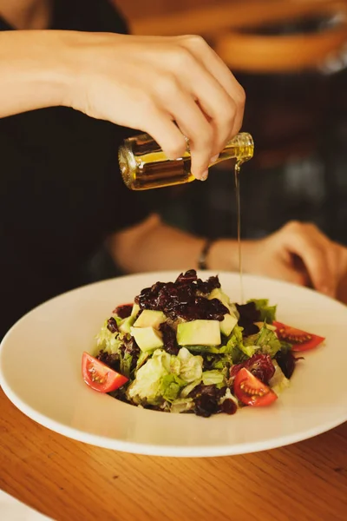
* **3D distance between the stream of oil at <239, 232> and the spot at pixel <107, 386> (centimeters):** 18
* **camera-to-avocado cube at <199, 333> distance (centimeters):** 73
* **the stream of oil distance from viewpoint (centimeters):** 82
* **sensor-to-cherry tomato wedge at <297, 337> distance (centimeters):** 78
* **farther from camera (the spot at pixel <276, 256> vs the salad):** spot at pixel <276, 256>
